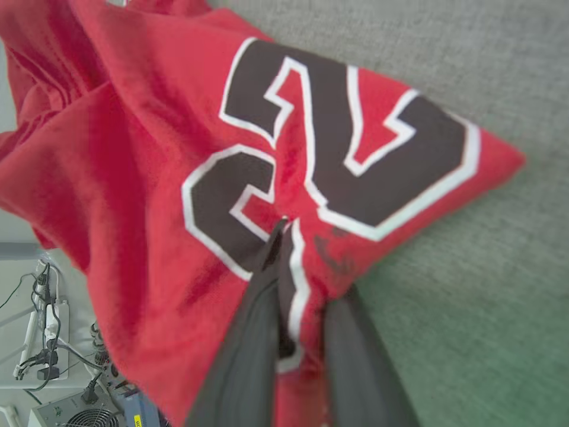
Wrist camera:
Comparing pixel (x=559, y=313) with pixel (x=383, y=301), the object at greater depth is pixel (x=383, y=301).
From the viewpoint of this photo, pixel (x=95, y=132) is 139 mm away.
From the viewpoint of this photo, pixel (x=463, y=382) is 81 mm away.
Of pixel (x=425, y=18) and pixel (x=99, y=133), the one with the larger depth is pixel (x=99, y=133).
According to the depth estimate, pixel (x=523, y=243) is 74 mm from the camera.
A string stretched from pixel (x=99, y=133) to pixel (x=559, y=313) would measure 185 mm.
